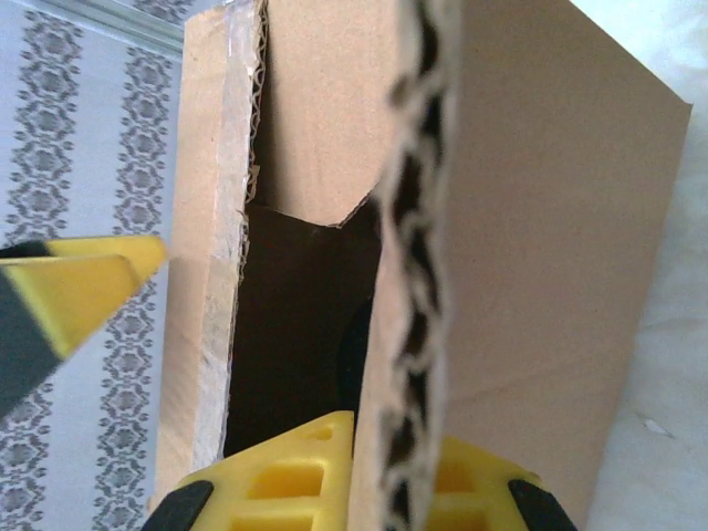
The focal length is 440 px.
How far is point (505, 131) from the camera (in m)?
0.10
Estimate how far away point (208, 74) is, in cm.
15.4
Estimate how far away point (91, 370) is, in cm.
65.9
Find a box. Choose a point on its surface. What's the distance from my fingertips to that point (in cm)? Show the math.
Where the fingertips would meet: pixel (357, 434), depth ≈ 9.3 cm
Box: pixel (512, 146), depth ≈ 10.7 cm
Ahead = object depth - fingertip depth = 10.7 - 9.3 = 1.4 cm
Right of the fingertips ≈ 3.8 cm
Down from the fingertips ≈ -6.6 cm
Distance = sqrt(ahead^2 + right^2 + down^2) = sqrt(1.4^2 + 3.8^2 + (-6.6)^2) = 7.7 cm
